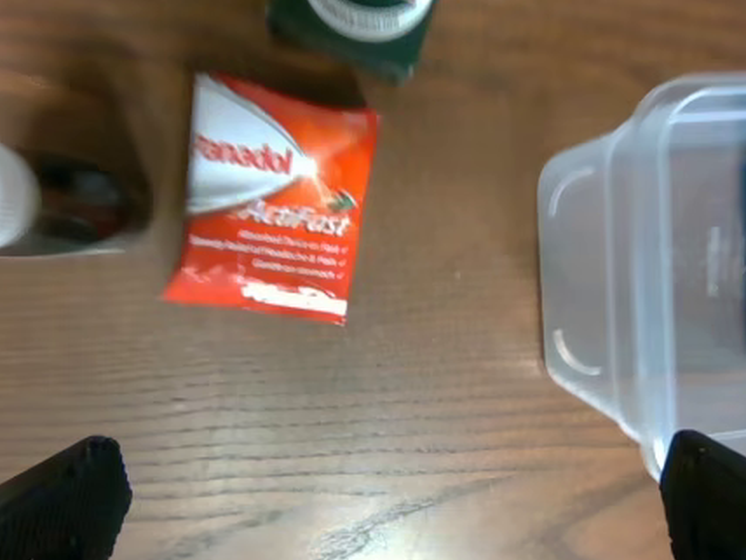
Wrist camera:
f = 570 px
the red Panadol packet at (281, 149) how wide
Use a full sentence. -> A gripper closing on the red Panadol packet at (281, 149) needs an opening of about 6.3 cm.
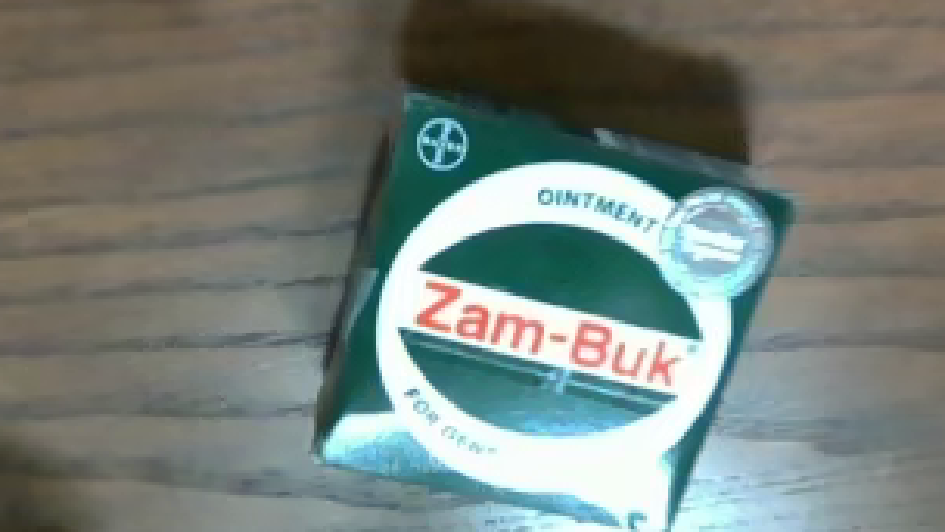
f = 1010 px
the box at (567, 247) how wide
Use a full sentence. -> A gripper closing on the box at (567, 247) needs an opening of about 6.1 cm.
